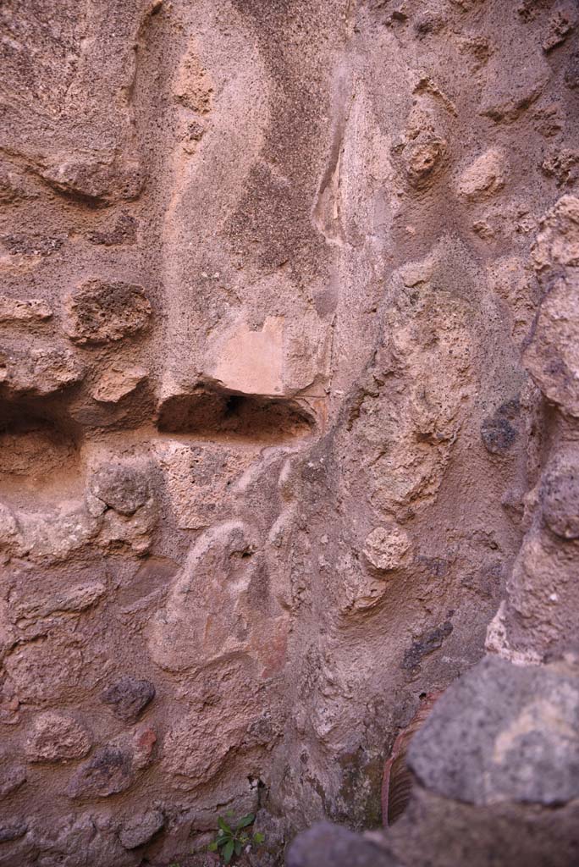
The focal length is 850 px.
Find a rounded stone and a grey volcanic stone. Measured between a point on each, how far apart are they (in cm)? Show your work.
Rounded stone: pixel (57, 738), depth ~ 163.0 cm
Grey volcanic stone: pixel (102, 775), depth ~ 166.4 cm
Gap in the image plane ~ 11.5 cm
Depth gap = 166.4 - 163.0 = 3.4 cm
Distance = sqrt(gap in the image plane**2 + depth gap**2) = sqrt(11.5**2 + 3.4**2) = 12.0 cm
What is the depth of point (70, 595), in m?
1.635
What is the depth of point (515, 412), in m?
1.552
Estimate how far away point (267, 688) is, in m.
1.802
